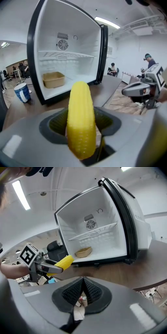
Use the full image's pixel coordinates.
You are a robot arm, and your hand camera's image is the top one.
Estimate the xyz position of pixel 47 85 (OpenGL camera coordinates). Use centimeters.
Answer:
(-17.1, -1.2, -19.9)

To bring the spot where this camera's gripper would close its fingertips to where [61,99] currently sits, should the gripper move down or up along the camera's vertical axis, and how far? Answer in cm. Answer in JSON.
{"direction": "down", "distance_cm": 3.2}

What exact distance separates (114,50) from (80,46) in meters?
4.286

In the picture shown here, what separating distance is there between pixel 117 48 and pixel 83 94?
4842 millimetres

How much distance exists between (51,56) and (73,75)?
24.3 centimetres

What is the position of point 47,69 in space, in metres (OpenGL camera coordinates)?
(-0.255, 0.101, -0.295)

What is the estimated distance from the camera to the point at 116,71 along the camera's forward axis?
2.982 meters

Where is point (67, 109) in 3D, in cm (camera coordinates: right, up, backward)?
(-3.3, -5.6, -9.5)

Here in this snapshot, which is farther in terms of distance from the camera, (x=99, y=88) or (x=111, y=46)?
(x=111, y=46)

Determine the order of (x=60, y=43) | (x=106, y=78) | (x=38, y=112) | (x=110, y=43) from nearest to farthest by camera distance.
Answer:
(x=38, y=112) < (x=60, y=43) < (x=106, y=78) < (x=110, y=43)

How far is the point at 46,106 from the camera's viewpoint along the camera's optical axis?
0.595 ft

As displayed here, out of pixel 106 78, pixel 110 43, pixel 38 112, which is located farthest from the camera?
pixel 110 43

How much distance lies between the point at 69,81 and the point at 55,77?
12.5cm

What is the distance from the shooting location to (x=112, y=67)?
2946mm

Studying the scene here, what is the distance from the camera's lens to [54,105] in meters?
0.203

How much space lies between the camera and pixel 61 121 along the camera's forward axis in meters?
0.073

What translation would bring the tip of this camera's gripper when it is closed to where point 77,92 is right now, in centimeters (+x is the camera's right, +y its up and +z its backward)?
(-1.2, 3.1, -0.3)

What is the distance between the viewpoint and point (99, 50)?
323 mm

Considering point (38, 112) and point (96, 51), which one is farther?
point (96, 51)

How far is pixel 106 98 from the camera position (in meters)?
0.288

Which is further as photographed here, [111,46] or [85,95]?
[111,46]

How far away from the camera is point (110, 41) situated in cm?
282.7

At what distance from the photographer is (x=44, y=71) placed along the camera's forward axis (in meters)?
0.278

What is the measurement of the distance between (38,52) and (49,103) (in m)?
0.230

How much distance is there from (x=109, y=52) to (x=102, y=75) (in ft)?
13.414

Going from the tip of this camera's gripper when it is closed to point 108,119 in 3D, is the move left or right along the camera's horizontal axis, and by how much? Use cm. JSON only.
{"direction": "right", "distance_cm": 4.1}

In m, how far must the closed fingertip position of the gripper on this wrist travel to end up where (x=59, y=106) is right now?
0.154
